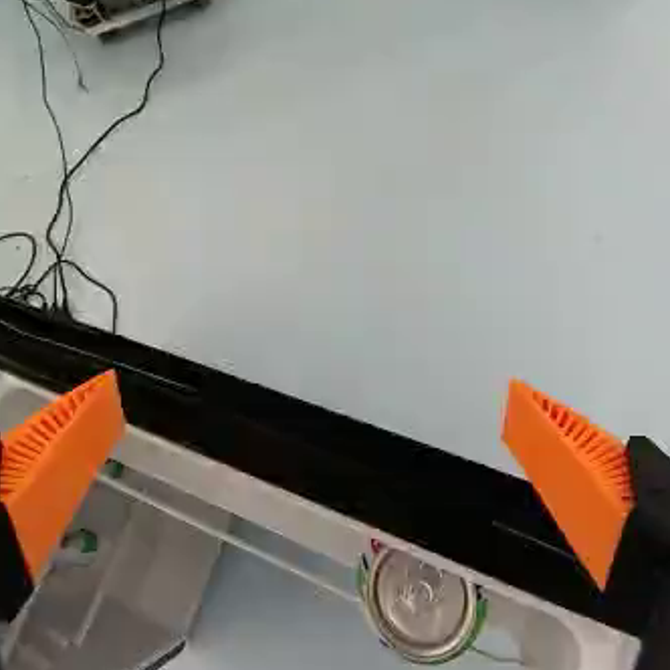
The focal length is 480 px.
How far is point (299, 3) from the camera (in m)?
1.453
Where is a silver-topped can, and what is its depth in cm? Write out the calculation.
Location: (420, 604)
Endpoints: (360, 586), (476, 637)
Size in the image = sqrt((476 - 360)^2 + (637 - 586)^2) = 127 px
True size ≈ 5.8 cm
Depth = focal length * true size / size in the image = 480 * 5.8 / 127 = 21.9 cm
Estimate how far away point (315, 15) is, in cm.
142.0
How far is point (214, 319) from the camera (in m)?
1.140
